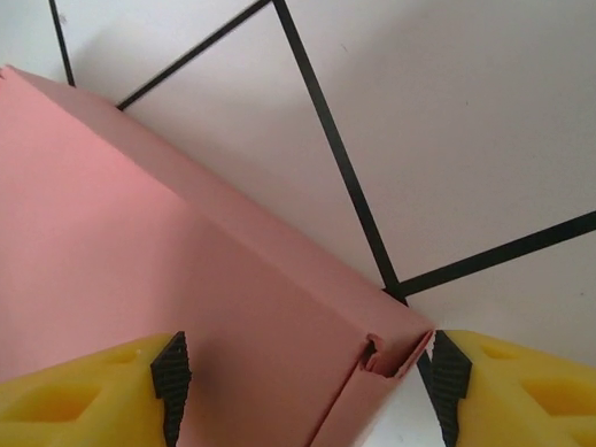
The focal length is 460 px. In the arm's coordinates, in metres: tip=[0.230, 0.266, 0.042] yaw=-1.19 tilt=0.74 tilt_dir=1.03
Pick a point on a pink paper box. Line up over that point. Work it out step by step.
Pink paper box: pixel (84, 238)
Spot straight below the gripper: (372, 325)
Offset right in the picture ≈ -0.061 m
Offset up in the picture ≈ 0.025 m
Picture right, in the arm's axes = (cos(yaw), sin(yaw)) = (cos(-1.19), sin(-1.19)) = (0.372, -0.928)
Picture up, in the arm's axes = (-sin(yaw), cos(yaw)) = (0.928, 0.372)
Move = offset right × picture right + offset up × picture up = -0.061 × (0.372, -0.928) + 0.025 × (0.928, 0.372) = (0.001, 0.066) m
New position = tip + move = (0.230, 0.266) + (0.001, 0.066) = (0.231, 0.332) m
Length of the move = √(0.001² + 0.066²) = 0.066 m
Lined up already (within 0.02 m)? 0.066 ≥ 0.02, so no
